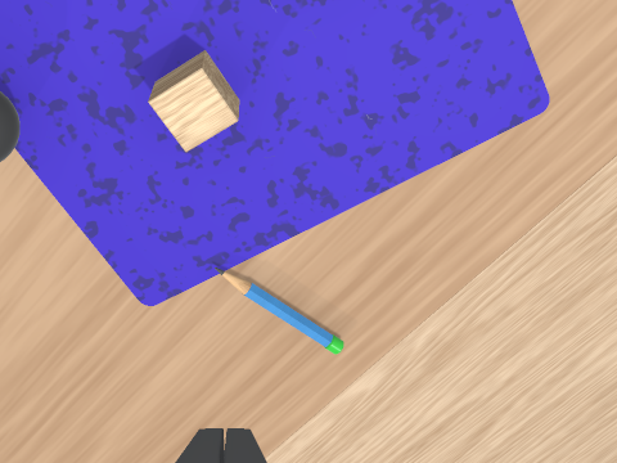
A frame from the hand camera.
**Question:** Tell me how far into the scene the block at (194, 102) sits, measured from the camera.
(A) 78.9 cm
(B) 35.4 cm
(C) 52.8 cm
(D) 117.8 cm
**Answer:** B

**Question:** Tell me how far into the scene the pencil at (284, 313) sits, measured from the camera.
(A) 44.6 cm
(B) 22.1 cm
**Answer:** A

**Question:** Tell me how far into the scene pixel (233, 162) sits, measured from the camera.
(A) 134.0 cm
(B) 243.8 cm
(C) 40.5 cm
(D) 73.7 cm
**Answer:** C

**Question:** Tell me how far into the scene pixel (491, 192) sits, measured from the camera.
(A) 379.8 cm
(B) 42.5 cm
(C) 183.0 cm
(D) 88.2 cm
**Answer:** B

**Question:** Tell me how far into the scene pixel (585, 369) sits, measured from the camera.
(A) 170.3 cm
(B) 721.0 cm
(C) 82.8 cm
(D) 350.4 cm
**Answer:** A

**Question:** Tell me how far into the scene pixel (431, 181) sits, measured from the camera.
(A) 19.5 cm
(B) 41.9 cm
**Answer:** B

